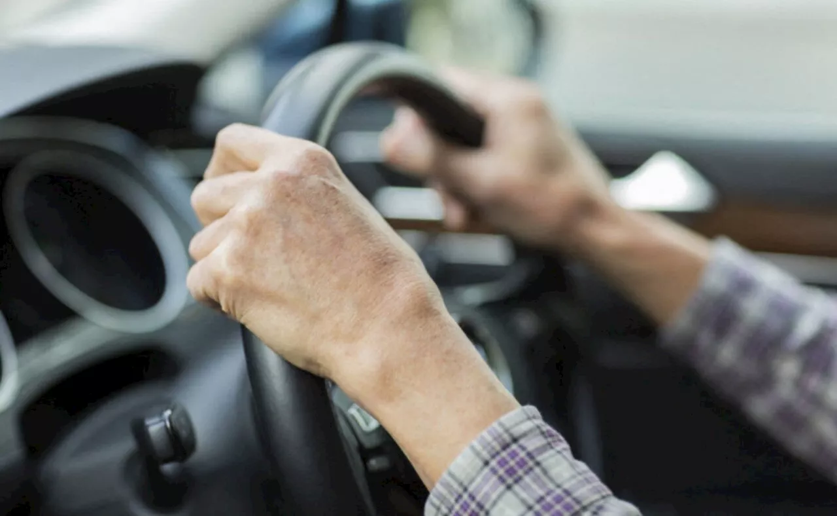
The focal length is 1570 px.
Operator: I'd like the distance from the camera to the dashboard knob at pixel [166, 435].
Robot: Approximately 93.9 centimetres.
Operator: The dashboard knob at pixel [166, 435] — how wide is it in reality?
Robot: About 3.2 centimetres.
